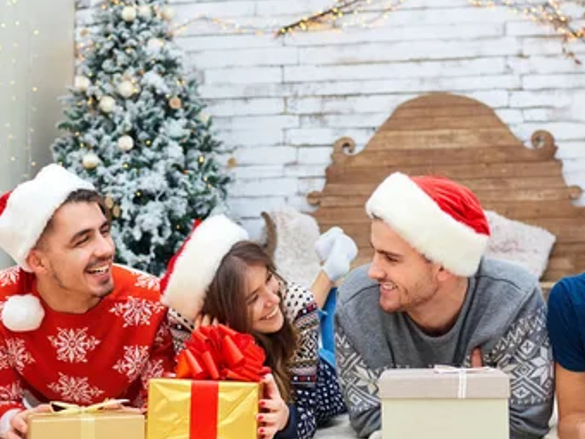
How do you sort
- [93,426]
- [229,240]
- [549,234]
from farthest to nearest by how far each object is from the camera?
1. [549,234]
2. [229,240]
3. [93,426]

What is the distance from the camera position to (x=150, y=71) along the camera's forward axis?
539 cm

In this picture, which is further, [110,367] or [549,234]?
[549,234]

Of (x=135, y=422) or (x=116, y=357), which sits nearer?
(x=135, y=422)

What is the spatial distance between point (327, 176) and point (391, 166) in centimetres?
38

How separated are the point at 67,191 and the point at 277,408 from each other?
2.64 feet

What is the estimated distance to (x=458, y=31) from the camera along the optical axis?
583cm

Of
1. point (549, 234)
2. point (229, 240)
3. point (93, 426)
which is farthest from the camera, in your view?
point (549, 234)

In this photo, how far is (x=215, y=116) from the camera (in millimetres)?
6061

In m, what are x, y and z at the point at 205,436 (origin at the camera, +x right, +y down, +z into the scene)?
(-0.18, 0.45, 2.00)

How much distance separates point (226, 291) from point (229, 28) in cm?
404

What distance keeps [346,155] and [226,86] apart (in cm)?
89

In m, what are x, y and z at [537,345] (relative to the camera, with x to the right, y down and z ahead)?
(0.57, 0.29, 2.26)

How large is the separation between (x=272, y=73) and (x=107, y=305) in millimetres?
3726

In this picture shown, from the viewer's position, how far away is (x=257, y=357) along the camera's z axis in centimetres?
208

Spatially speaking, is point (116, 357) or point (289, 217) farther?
point (289, 217)

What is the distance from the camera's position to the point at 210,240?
7.71ft

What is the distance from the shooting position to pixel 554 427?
8.66 feet

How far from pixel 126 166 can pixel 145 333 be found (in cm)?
290

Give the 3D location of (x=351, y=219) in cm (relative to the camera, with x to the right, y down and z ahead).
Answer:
(35, 0, 572)

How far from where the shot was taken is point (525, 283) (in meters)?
2.33

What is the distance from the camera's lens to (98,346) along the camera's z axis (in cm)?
248

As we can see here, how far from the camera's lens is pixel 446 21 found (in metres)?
5.84
